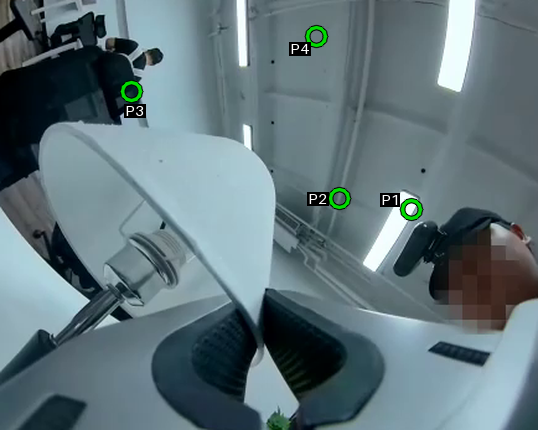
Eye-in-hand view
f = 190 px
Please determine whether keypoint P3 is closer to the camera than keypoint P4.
Yes.
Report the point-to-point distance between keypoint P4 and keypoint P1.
Approx. 2.5 meters.
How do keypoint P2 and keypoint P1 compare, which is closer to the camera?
Keypoint P1.
